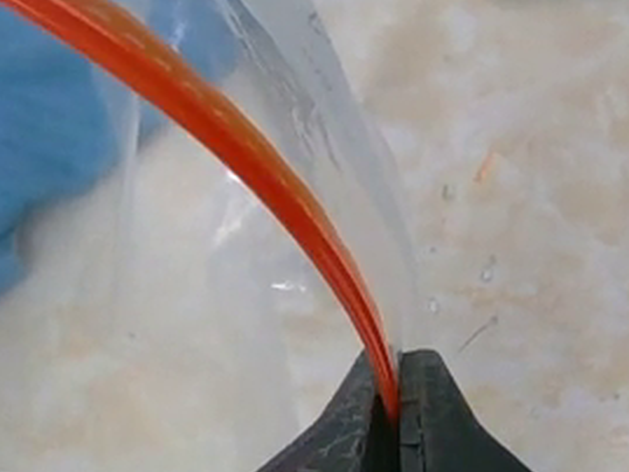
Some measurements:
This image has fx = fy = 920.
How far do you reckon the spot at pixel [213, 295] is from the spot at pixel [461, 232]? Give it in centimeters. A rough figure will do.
Approx. 11 centimeters.

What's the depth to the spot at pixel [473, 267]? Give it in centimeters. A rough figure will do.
Approx. 35 centimeters.

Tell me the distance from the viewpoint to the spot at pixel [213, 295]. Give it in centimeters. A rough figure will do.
Approx. 40 centimeters.

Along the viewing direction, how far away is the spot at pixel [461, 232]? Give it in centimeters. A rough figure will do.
Approx. 36 centimeters.

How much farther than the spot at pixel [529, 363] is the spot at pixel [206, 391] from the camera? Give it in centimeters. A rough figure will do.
Approx. 6 centimeters.

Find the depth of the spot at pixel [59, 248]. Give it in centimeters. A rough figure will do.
Approx. 45 centimeters.

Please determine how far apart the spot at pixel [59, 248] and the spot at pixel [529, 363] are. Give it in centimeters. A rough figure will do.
Approx. 24 centimeters.

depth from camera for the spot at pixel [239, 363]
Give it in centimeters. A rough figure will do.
Approx. 38 centimeters.

